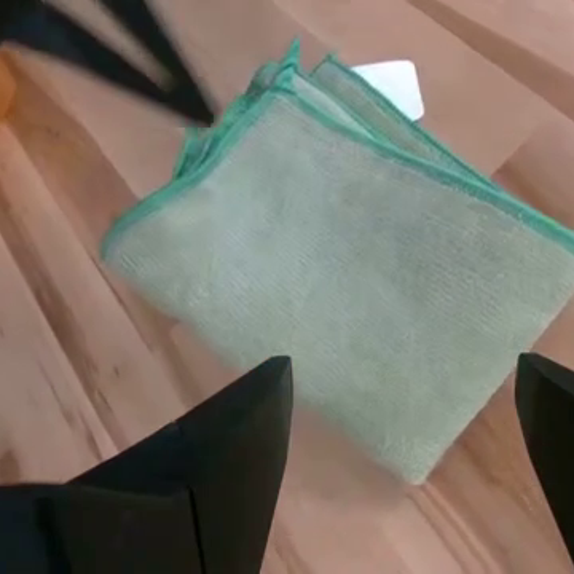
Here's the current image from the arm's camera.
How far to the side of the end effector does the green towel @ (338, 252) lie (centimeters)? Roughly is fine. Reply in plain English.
The horizontal offset in the image from the tool tip to the green towel is 2 centimeters left.
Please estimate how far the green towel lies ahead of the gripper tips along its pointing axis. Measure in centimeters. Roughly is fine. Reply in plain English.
The approach-axis offset between the TCP and the green towel is 14 centimeters.
